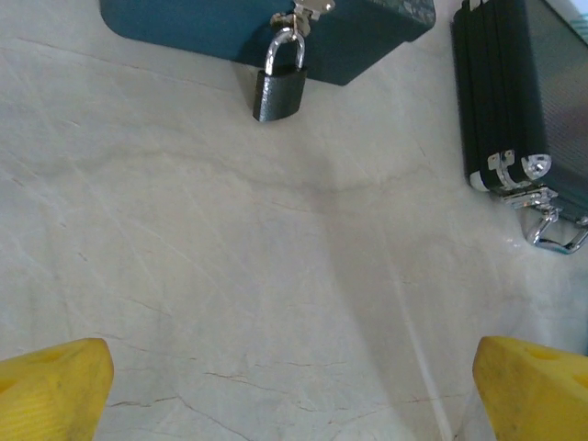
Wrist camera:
Which sits further from the lens, the blue tin near (184, 28) or pixel (31, 374)?

blue tin near (184, 28)

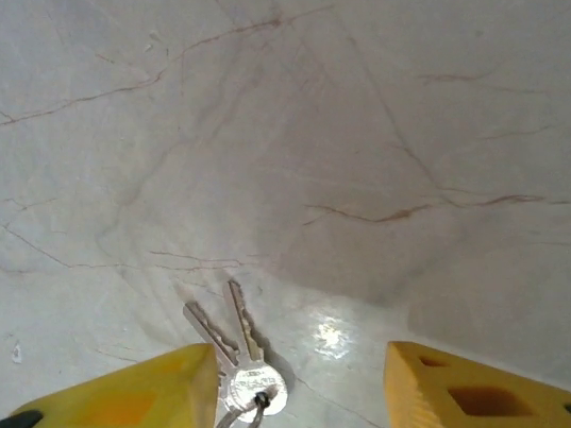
Which sits further from the lens, the pale marbled bench near (405, 110) or pixel (104, 256)?

pixel (104, 256)

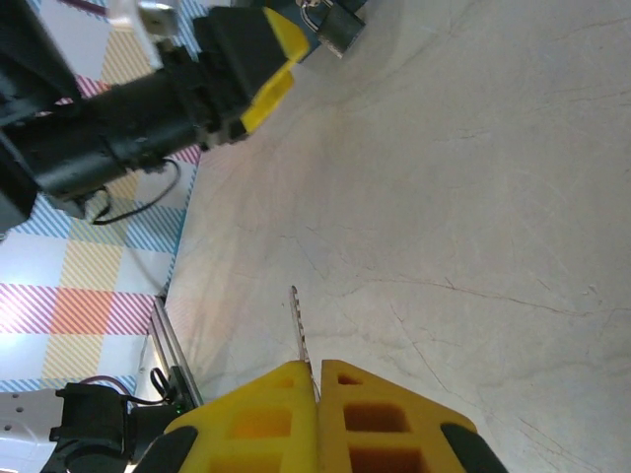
Which sits further from the lens, pixel (516, 389) or pixel (293, 175)?

pixel (293, 175)

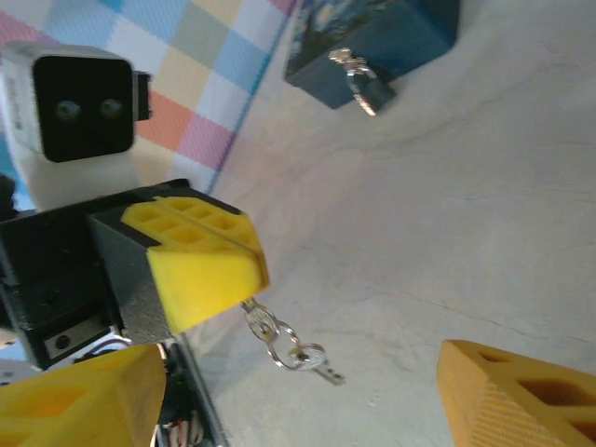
Which sits further from the lens, the padlock near (363, 88) or pixel (347, 397)?

padlock near (363, 88)

